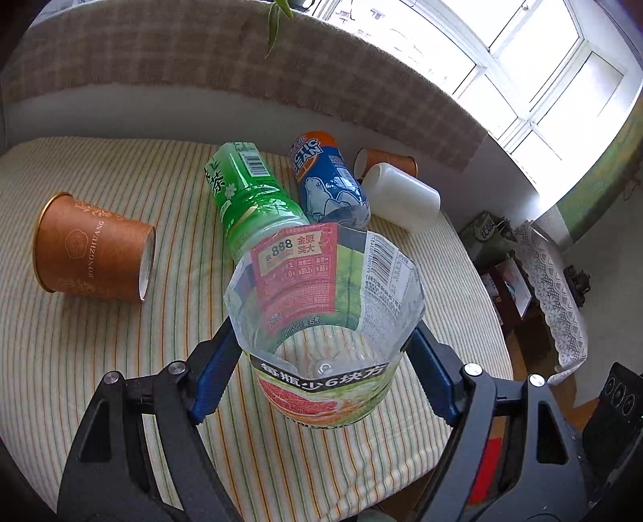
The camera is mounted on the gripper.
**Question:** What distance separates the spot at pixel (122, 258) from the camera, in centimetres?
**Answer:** around 11.1 cm

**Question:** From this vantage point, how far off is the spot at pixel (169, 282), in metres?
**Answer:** around 0.168 m

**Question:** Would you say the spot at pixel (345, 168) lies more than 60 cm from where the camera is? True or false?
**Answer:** false

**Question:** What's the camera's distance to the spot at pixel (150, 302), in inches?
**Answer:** around 6.0 in

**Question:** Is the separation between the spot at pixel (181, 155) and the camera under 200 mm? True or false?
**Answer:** false

